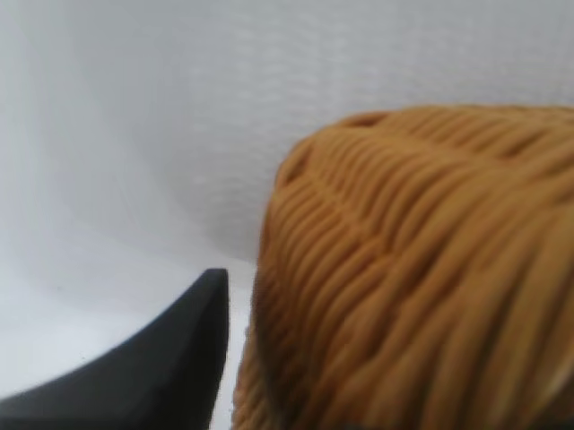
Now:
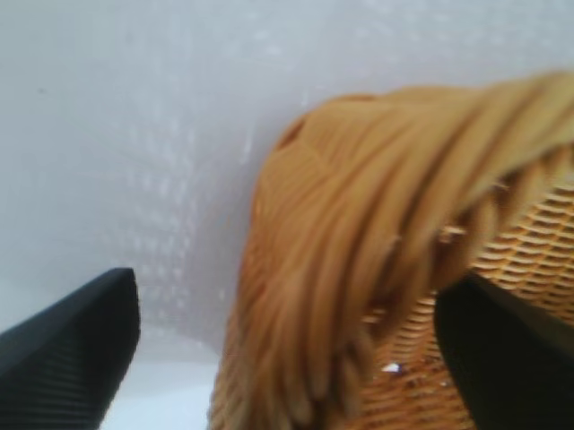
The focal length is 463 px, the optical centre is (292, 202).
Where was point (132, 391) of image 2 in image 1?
[155, 291]
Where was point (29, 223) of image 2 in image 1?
[134, 102]
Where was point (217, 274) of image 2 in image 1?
[256, 199]
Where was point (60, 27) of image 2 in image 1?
out of view
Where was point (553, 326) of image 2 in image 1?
on the gripper
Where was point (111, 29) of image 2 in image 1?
out of view
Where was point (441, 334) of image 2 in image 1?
on the gripper
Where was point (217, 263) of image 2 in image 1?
[259, 188]
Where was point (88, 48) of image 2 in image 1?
out of view
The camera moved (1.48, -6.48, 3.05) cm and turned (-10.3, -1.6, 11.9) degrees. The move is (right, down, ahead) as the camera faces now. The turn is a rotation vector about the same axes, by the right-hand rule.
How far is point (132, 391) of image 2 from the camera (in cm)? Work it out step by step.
In image 1: (155, 291)
Lens distortion: small
Corrected for the turn = (155, 291) rotated by (10.3, 1.6, -11.9) degrees = (184, 231)
Parallax in y = 231 - 391 = -160 px
Pixels from centre = 231 - 202 = 29 px
Depth = (focal length * move down - pixels from centre * move ahead) / parallax = (463 * (-6.48) - 29 * 3.05) / (-160) = (-3000.24 - 88.45) / (-160) = -3088.69 / (-160) = 19.3 cm
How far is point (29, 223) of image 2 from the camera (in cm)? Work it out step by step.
In image 1: (134, 102)
Lens distortion: small
Corrected for the turn = (134, 102) rotated by (10.3, 1.6, -11.9) degrees = (114, 48)
Parallax in y = 48 - 223 = -175 px
Pixels from centre = 48 - 202 = -154 px
Depth = (focal length * move down - pixels from centre * move ahead) / parallax = (463 * (-6.48) - (-154) * 3.05) / (-175) = (-3000.24 - (-469.7)) / (-175) = -2530.54 / (-175) = 14.5 cm
